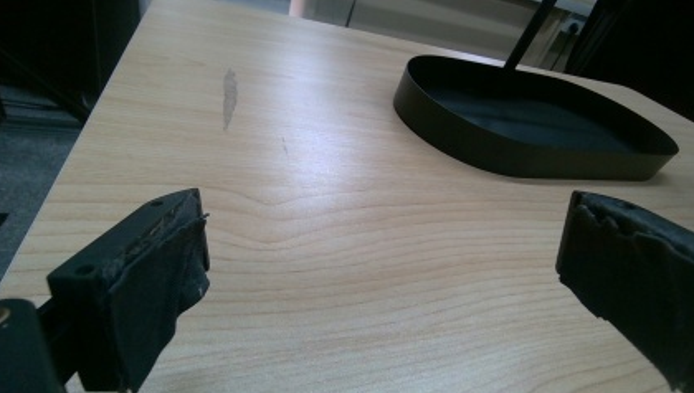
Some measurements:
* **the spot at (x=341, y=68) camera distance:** 37 cm
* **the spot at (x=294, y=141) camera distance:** 24 cm
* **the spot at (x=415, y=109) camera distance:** 29 cm
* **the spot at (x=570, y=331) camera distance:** 18 cm
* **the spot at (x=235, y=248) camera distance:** 16 cm
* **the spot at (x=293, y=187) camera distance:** 20 cm
